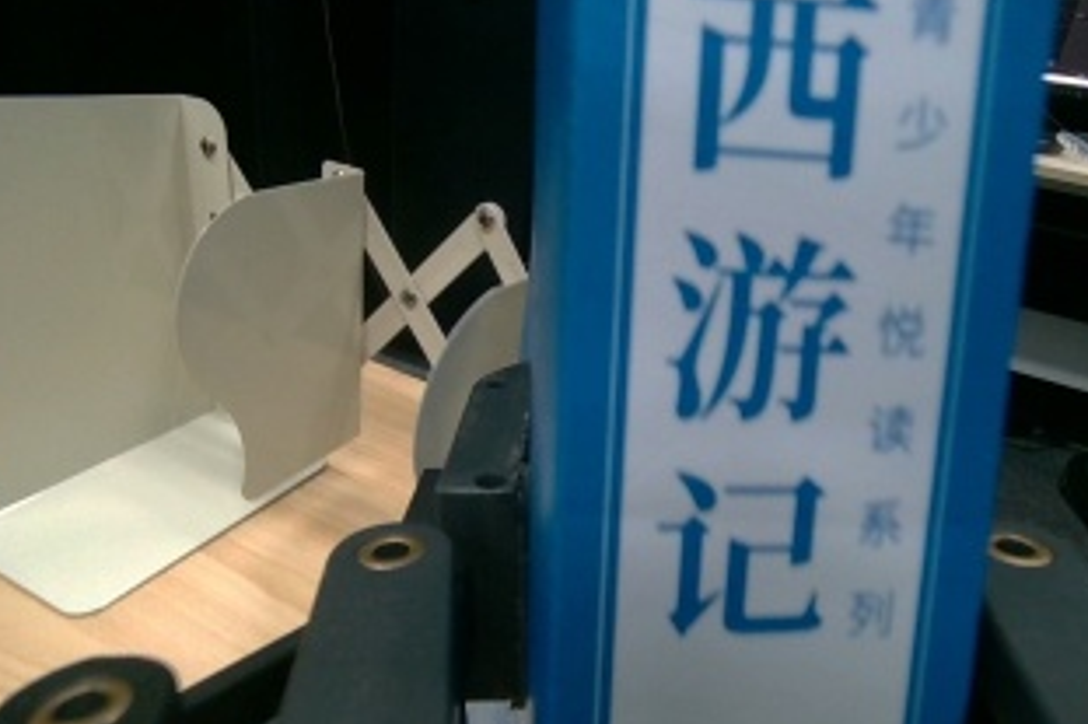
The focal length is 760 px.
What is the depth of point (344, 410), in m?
0.369
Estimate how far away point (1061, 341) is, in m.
1.627
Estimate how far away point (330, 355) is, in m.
0.347
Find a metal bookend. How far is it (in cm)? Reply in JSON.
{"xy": [141, 288], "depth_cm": 36.2}
